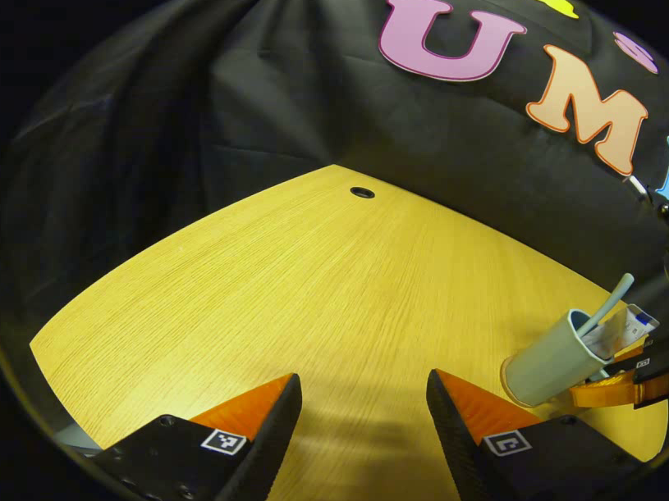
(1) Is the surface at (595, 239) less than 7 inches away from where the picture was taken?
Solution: no
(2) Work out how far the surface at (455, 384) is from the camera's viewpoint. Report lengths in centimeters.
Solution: 11.0 centimeters
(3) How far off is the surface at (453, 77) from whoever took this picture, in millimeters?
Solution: 409 millimeters
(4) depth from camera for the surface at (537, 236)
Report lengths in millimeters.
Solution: 508 millimeters
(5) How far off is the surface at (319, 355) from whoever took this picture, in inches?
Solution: 7.5 inches
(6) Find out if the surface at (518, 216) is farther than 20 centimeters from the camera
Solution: yes
